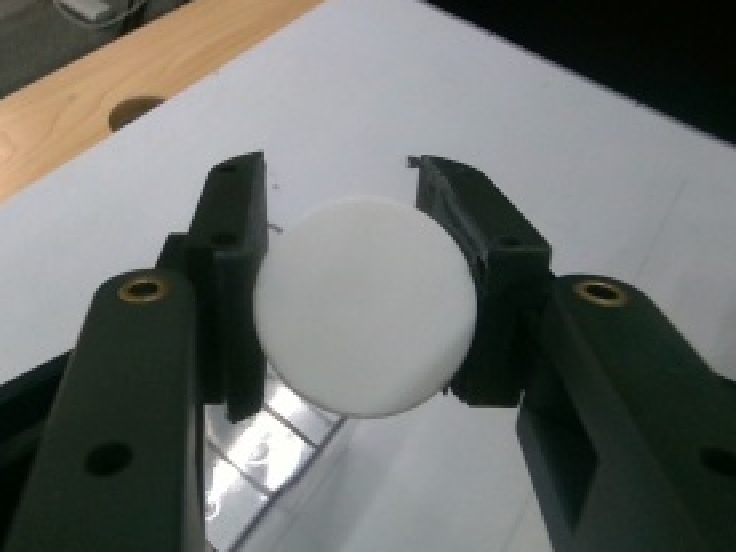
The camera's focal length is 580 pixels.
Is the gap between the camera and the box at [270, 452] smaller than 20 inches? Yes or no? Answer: Yes
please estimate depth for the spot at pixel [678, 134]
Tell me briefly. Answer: I'd estimate 17.4 inches.
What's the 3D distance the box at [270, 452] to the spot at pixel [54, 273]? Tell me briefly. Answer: That's roughly 5.5 inches.
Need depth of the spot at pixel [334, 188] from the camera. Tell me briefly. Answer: 13.6 inches or so.
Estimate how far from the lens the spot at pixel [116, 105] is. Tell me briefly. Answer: The camera is 14.9 inches from the spot at pixel [116, 105].
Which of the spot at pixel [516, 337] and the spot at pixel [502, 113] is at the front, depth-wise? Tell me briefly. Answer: The nearer one is the spot at pixel [516, 337].
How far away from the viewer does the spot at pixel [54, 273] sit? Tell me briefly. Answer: 10.7 inches from the camera.
